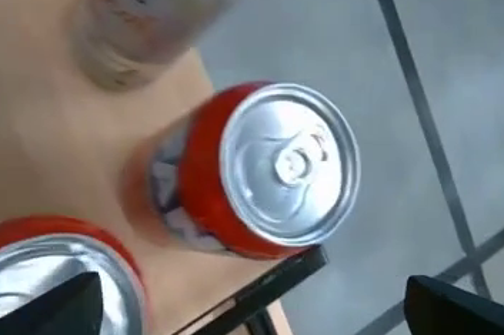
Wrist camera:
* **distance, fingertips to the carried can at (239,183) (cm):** 4.8
